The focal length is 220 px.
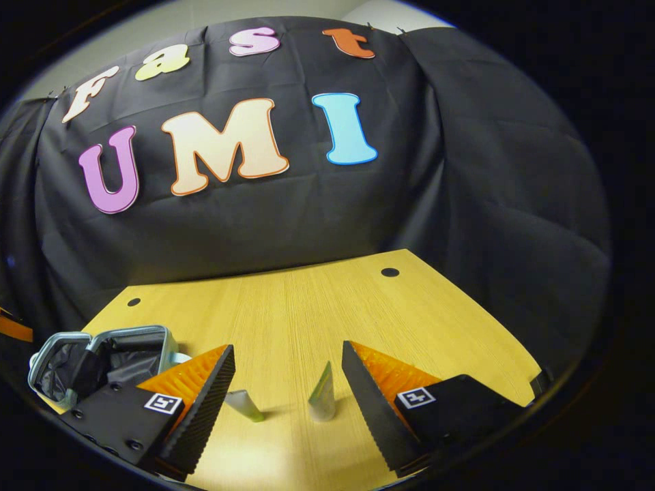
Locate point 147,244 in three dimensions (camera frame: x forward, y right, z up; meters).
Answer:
(0.539, -0.582, 0.010)

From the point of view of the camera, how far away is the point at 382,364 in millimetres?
111

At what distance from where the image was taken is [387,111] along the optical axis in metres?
0.621

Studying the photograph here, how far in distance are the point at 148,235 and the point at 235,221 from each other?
1.007ft

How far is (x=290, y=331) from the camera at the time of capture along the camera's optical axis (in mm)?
433

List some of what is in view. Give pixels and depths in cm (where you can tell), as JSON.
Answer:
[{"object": "wooden counter", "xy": [293, 314], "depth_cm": 48.8}, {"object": "suitcase", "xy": [102, 358]}]

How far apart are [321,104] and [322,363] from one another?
784 millimetres

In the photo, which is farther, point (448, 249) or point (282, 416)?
point (448, 249)

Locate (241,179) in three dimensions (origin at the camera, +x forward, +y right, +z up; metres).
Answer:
(0.573, -0.242, 0.223)

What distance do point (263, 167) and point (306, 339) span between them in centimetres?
52.7

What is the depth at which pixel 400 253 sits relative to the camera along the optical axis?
30.81 inches

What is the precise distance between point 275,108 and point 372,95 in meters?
0.354

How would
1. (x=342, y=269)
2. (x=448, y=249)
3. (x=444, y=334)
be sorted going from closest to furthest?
(x=444, y=334)
(x=342, y=269)
(x=448, y=249)

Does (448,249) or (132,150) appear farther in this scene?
(448,249)

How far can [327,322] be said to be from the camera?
18.08 inches

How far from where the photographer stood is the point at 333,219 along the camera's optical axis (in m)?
0.691

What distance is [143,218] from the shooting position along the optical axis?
1.662 feet

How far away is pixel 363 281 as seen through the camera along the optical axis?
0.617 metres
